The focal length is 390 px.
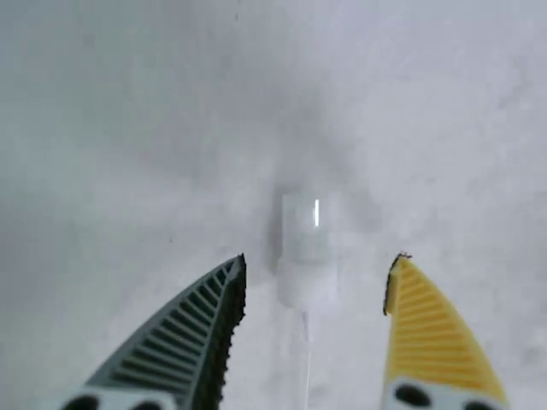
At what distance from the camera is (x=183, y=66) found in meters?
0.146

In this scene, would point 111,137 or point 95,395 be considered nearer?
point 95,395

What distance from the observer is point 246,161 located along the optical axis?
154 millimetres

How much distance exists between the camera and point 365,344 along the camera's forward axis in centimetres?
17.1

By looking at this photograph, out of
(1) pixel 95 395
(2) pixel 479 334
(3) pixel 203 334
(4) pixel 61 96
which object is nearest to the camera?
(1) pixel 95 395

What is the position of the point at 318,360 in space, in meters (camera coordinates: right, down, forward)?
(0.019, 0.068, 0.170)

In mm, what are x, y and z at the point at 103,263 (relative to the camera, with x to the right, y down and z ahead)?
(-67, 22, 152)

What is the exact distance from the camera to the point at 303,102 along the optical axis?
0.153m

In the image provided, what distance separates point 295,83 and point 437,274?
103 millimetres

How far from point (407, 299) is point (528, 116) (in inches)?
4.45

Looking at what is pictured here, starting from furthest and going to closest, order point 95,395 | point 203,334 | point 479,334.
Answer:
point 479,334, point 203,334, point 95,395

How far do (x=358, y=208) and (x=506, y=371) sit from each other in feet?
0.356

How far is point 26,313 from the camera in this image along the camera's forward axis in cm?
15.1

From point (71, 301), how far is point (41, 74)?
0.283 ft

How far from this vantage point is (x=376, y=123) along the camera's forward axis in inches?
6.22

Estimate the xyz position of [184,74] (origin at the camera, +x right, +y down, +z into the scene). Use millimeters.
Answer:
(-34, -50, 147)

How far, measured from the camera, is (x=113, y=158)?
5.80 inches

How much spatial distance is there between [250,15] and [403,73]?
0.065m

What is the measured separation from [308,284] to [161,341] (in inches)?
3.10

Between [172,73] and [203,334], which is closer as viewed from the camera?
[203,334]

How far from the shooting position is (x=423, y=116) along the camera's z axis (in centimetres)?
16.0

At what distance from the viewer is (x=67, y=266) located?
0.151m

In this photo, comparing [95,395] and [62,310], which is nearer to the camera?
[95,395]
